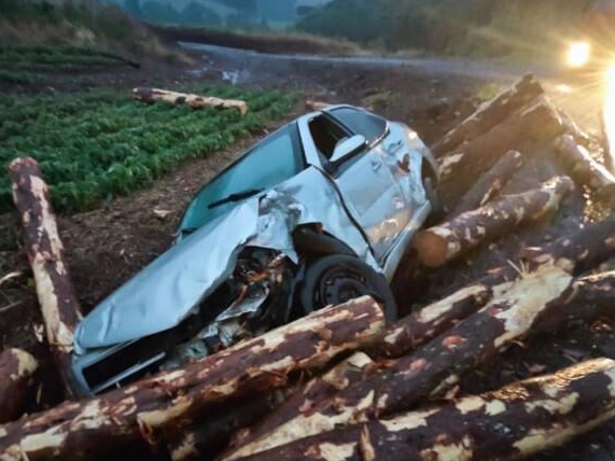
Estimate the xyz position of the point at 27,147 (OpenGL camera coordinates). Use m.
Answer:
(-4.81, 1.43, -7.57)

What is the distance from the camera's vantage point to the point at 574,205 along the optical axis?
6.10m

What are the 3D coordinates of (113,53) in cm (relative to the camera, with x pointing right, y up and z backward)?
(-969, 874, -2267)

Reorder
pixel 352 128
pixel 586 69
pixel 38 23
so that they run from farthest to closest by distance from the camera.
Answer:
pixel 38 23 → pixel 586 69 → pixel 352 128

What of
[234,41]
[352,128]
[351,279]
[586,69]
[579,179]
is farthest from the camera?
[234,41]

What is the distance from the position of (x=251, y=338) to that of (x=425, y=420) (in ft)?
3.33

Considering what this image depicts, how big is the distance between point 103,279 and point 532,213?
4532 mm

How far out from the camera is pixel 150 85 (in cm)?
1751

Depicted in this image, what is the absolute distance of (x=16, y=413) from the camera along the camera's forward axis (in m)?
2.73

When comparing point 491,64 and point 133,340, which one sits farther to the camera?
point 491,64

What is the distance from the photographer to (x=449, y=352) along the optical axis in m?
2.79

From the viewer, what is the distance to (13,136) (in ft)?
27.5

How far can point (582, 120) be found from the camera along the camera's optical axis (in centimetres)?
985

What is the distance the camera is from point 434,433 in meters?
2.23

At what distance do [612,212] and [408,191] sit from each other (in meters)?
2.38

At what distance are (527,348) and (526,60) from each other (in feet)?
76.3

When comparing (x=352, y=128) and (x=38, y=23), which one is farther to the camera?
(x=38, y=23)

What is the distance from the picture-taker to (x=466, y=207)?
6342 millimetres

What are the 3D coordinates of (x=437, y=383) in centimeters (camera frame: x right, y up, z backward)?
(69, -84, -266)

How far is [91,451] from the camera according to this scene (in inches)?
83.8

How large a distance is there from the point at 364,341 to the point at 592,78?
52.8ft

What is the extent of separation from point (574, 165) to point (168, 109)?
366 inches

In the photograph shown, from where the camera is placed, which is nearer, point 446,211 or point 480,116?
point 446,211
